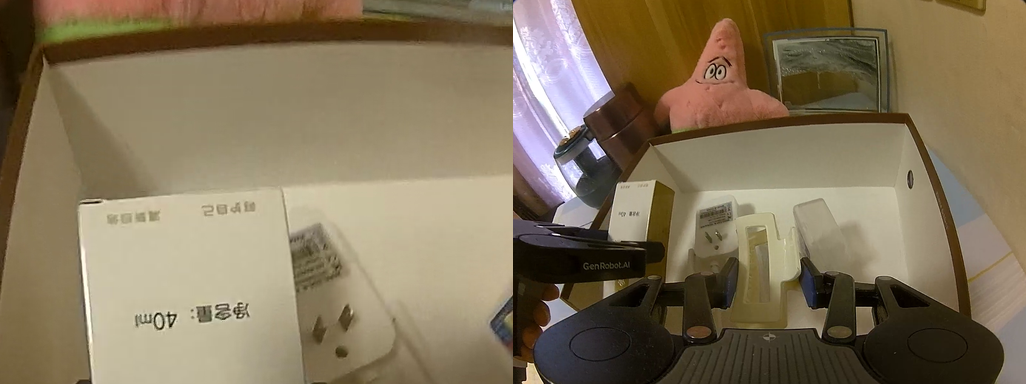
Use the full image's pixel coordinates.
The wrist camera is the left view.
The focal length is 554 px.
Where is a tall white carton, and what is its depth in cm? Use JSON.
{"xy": [194, 352], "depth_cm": 14.0}
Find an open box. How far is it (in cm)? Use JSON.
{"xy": [368, 35], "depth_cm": 22.3}
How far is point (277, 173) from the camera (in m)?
0.301
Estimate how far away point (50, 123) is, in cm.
23.4
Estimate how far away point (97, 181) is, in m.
0.296
